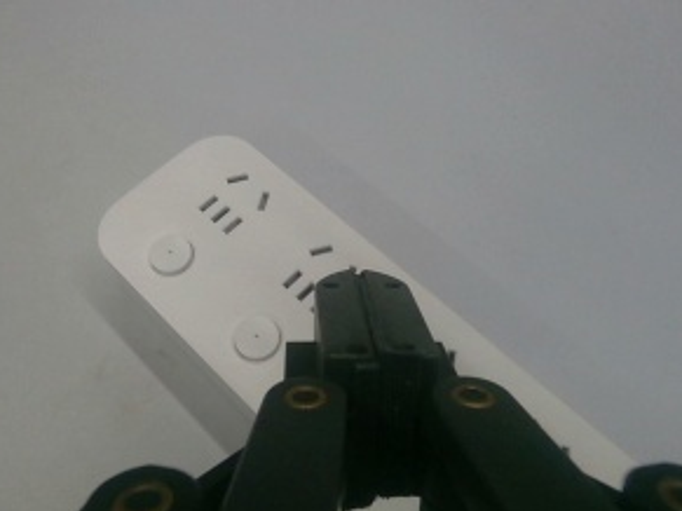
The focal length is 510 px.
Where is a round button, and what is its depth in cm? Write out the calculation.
Pixel: (258, 341)
Endpoints: (233, 337), (280, 337)
Apparent span = 280 - 233 = 47 px
Real span ≈ 1.5 cm
Depth = focal length × real span / apparent span = 510 × 1.5 / 47 = 16.3 cm
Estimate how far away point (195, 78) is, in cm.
24.4
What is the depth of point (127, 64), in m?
0.25
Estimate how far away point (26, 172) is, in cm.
22.2
